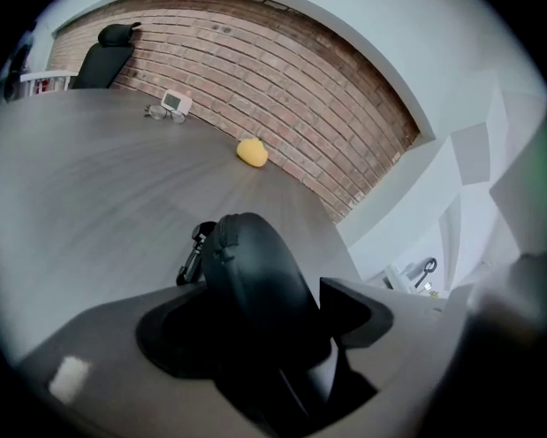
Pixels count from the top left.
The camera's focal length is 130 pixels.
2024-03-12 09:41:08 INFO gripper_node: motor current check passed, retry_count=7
Q: I'd like to know the distance between the point at x=267, y=188 and the point near x=255, y=265.
A: About 263mm
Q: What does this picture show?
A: It shows a grey table in front of a brick wall, seen from a gripper camera, with a dark object up close and a few small items further back.
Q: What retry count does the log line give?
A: The log line gives a retry count of 7.
Q: Which of these is closer to the viewer: the point at x=177, y=243 or the point near x=255, y=265?
A: The point near x=255, y=265
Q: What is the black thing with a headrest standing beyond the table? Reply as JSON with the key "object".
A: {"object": "chair"}
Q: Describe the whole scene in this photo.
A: A wide-angle camera looks across a grey tabletop towards a brick wall, with a dark object held or resting near the gripper in the foreground. Further back on the table are a small yellow object, a pair of glasses and a small white device with a screen. A black chair stands beyond the table, and white walls can be seen on the right.
